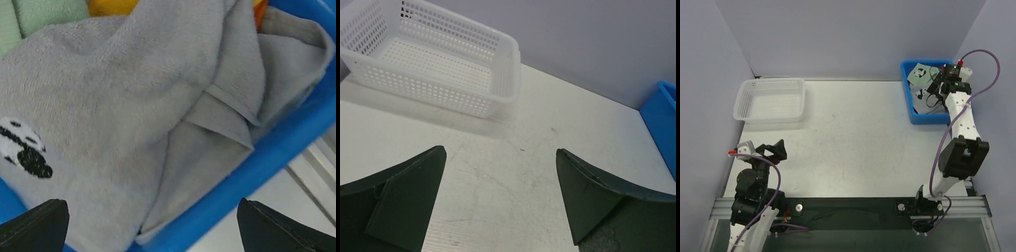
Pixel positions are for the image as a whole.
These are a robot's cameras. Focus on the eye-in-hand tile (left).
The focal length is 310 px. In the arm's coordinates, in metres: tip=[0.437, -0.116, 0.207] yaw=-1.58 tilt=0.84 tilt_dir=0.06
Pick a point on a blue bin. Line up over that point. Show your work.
Blue bin: at (217, 207)
Going straight down, the gripper lands at: (156, 185)
Gap right in the image: about 0.045 m
Gap up in the image: about -0.016 m
Image right, in the arm's axes = (cos(yaw), sin(yaw)) = (cos(-1.58), sin(-1.58)) = (-0.009, -1.000)
Image up, in the arm's axes = (-sin(yaw), cos(yaw)) = (1.000, -0.009)
Move = gap right * image right + gap up * image up = 0.045 * (-0.009, -1.000) + (-0.016) * (1.000, -0.009) = (-0.016, -0.045) m
New position = tip + move = (0.437, -0.116) + (-0.016, -0.045) = (0.421, -0.161) m
Distance to move = sqrt((-0.016)^2 + (-0.045)^2) = 0.048 m
Lined up before the move (within 0.02 m)? 0.048 >= 0.02, so no
